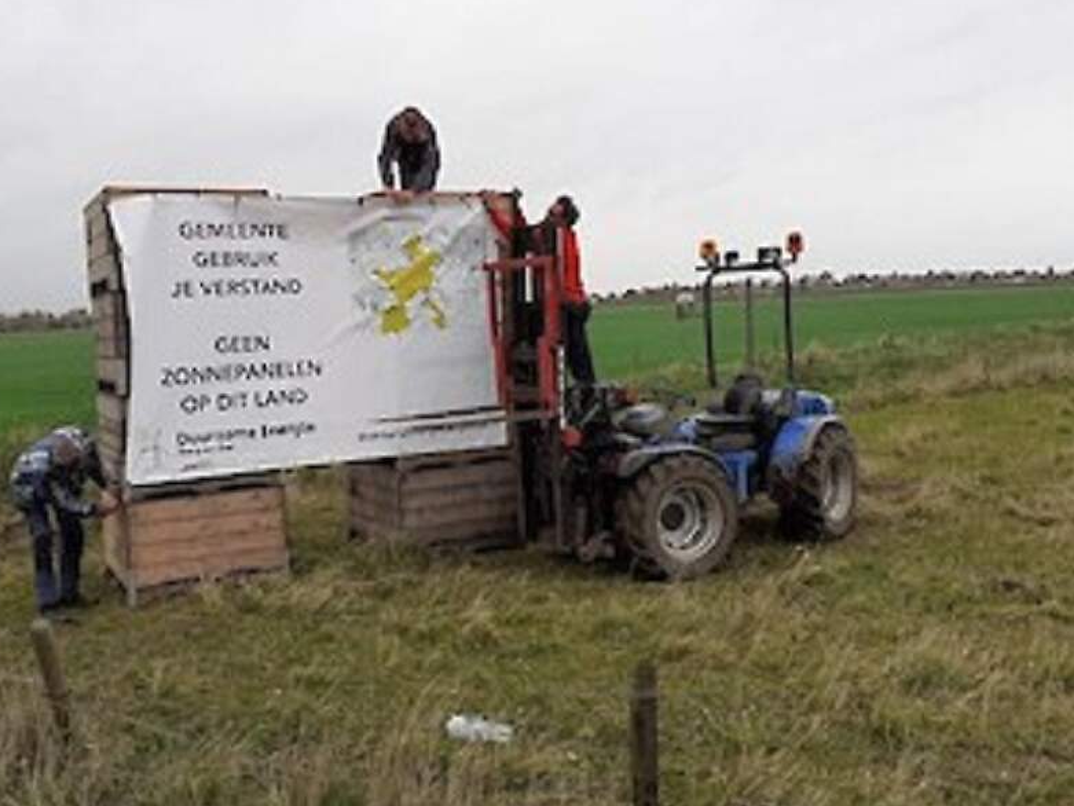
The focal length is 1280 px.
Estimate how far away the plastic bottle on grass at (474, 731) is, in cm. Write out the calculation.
Endpoints: (444, 725), (514, 732)
True size ≈ 30.8 cm
Apparent size = √((514 - 444)² + (732 - 725)²) = 70 px
Distance from the camera = focal length · true size / apparent size = 1280 · 30.8 / 70 = 563.2 cm
